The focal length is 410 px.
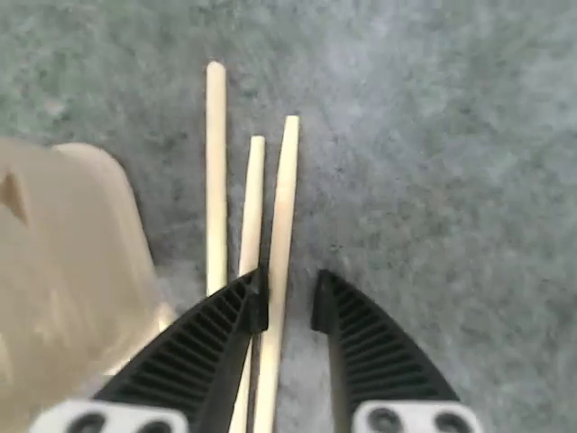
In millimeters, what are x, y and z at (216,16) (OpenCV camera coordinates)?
(-26, -64, 130)

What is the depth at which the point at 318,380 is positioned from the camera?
0.419ft

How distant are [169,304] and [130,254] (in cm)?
2.1

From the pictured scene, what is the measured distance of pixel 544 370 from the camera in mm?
121

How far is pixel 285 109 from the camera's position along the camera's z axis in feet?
0.422

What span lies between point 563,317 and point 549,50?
79mm

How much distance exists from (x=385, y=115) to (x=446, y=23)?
33mm

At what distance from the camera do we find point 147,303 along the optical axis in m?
0.130

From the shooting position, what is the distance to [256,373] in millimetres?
133

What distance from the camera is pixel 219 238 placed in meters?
0.128

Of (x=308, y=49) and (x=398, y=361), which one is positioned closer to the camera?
(x=398, y=361)

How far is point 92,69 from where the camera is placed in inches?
5.31

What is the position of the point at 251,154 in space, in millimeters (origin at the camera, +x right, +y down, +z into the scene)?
(-14, -20, 129)

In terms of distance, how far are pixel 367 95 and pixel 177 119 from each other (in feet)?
0.201

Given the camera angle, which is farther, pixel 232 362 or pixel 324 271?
pixel 324 271

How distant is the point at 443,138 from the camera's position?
0.124 m

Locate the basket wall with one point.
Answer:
(64, 234)
